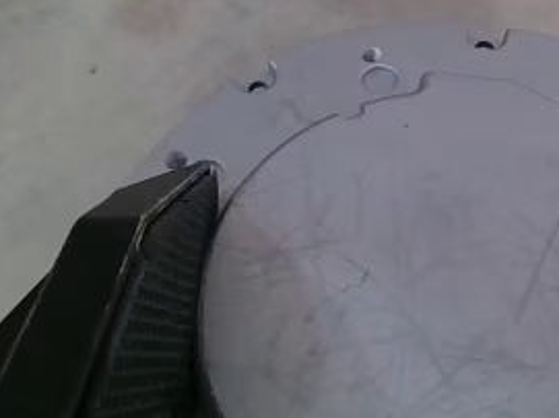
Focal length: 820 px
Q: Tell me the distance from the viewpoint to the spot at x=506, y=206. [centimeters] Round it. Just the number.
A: 10
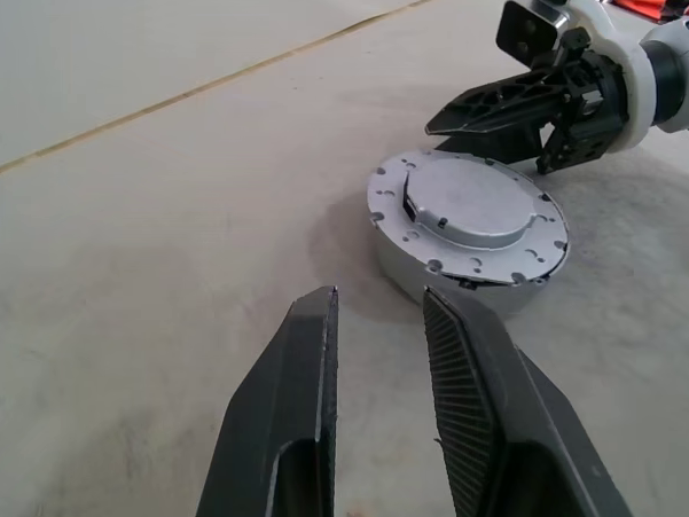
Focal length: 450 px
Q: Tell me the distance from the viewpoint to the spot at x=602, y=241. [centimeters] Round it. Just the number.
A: 27
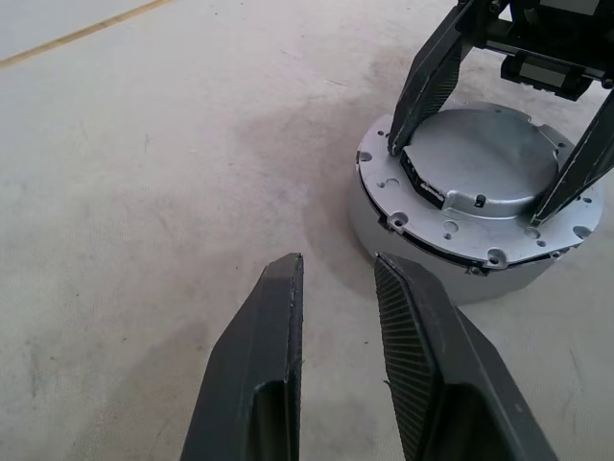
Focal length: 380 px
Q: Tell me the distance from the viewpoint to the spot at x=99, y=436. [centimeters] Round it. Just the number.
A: 13
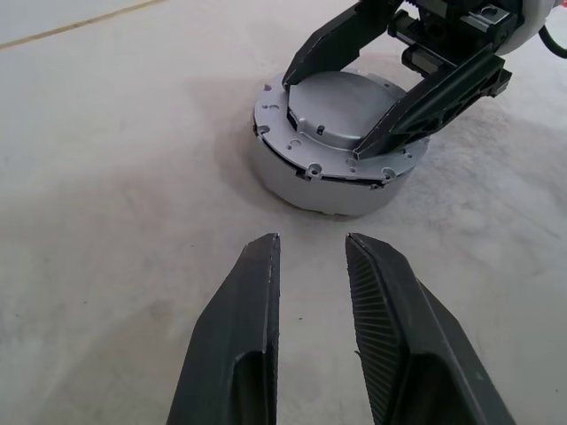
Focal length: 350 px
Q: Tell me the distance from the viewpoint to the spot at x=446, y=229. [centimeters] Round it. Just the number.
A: 21
